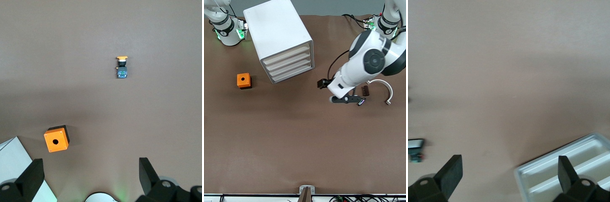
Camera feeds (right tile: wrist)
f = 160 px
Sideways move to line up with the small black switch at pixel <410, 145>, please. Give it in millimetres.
I'd say 248mm to the left.

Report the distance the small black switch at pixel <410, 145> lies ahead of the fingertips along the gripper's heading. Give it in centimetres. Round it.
21cm or so.

